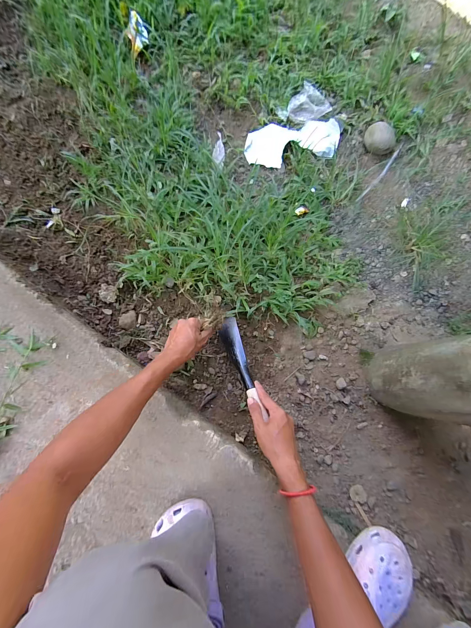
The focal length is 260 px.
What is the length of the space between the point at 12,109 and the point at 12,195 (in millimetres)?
249

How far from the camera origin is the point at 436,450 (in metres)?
0.597

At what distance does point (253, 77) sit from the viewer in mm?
759

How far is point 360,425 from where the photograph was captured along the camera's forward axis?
0.588 m

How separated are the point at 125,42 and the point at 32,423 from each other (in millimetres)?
973

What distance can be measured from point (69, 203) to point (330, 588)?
0.856 meters

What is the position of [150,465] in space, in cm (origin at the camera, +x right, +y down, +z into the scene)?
(-15.3, 27.4, 47.1)

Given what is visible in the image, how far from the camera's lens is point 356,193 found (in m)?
0.730

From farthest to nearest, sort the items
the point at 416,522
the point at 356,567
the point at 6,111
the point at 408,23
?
the point at 408,23 → the point at 6,111 → the point at 416,522 → the point at 356,567

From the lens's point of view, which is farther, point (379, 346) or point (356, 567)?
point (379, 346)

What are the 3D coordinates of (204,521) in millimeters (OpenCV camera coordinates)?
(-44, 294, 370)

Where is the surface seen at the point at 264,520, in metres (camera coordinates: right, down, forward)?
(0.053, 0.371, 0.470)

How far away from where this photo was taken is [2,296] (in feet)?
1.698

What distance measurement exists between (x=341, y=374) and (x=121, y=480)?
1.625 feet

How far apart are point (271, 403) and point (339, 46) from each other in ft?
3.452

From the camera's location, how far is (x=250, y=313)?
59.8 cm

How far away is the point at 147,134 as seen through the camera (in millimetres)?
676

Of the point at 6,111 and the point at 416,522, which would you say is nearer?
the point at 416,522

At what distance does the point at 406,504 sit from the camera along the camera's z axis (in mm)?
564

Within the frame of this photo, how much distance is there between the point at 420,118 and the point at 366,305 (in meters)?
0.609

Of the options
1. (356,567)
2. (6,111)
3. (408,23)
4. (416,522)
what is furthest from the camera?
(408,23)

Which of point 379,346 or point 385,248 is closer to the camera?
point 379,346

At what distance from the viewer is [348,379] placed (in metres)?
0.603
